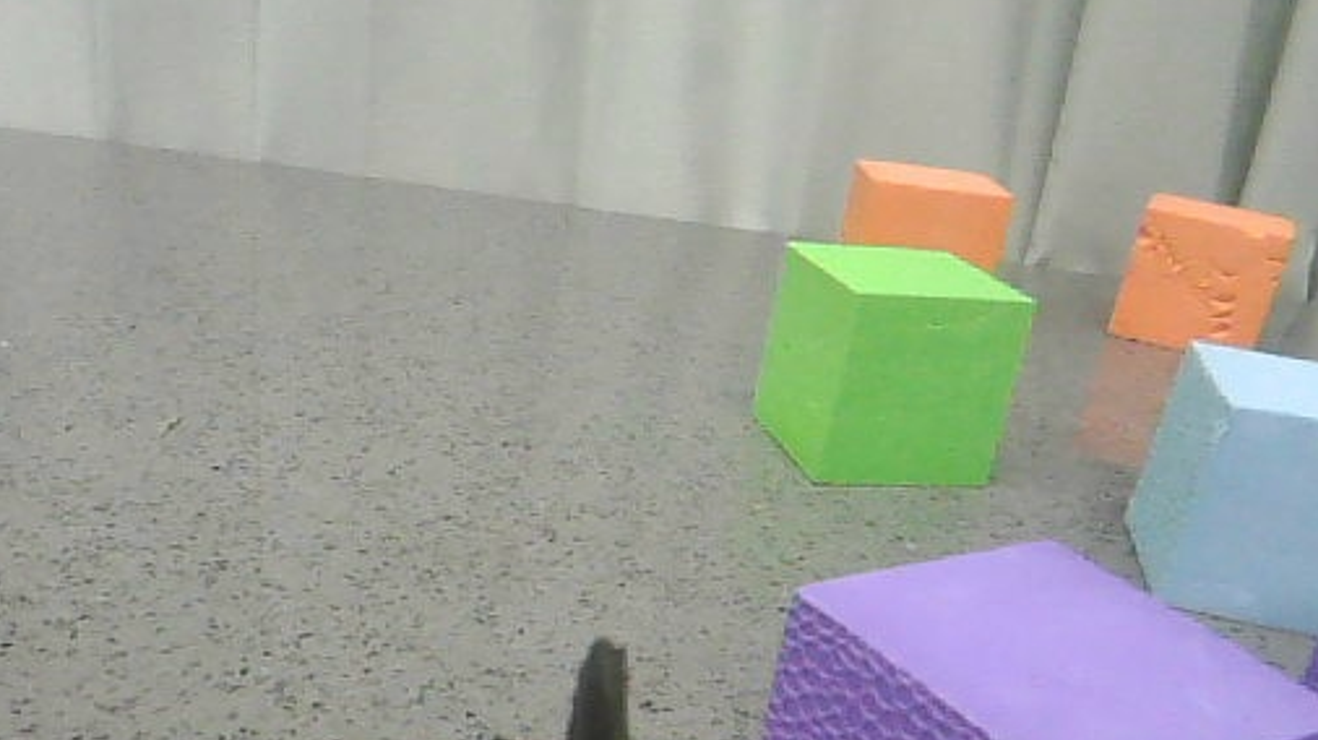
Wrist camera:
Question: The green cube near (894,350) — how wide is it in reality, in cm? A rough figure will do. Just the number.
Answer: 8

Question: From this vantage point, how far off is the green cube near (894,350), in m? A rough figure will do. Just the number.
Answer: 0.38

